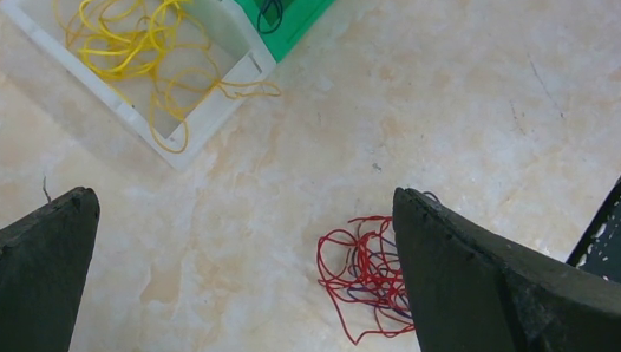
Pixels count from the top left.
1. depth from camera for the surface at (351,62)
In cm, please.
45.7 cm.
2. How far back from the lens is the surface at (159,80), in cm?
42.6 cm.
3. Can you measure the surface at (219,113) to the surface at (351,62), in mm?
134 mm.
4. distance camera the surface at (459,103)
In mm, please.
462 mm.
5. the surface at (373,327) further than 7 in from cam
Yes.
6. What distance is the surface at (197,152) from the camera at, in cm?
42.5 cm.
